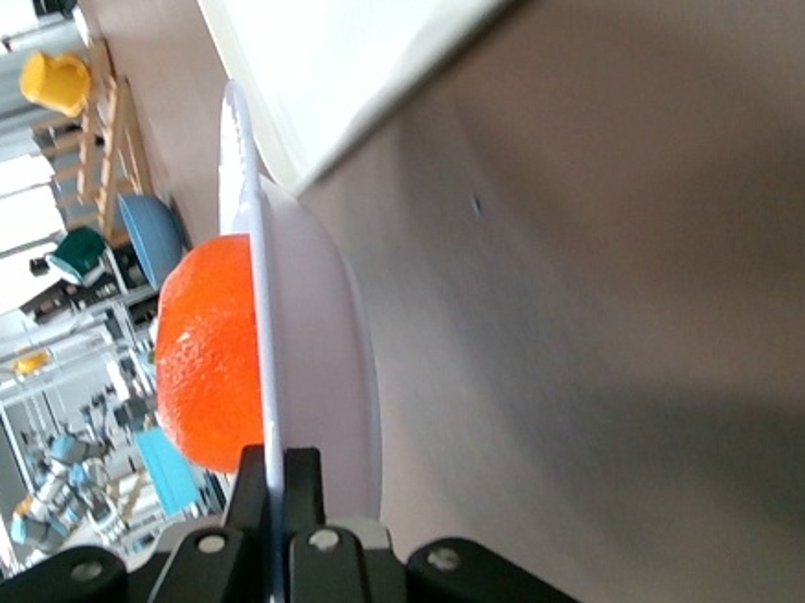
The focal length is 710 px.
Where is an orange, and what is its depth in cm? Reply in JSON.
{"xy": [206, 344], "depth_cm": 19.7}
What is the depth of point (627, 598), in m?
0.252
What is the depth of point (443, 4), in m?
0.227
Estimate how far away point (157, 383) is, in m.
0.208
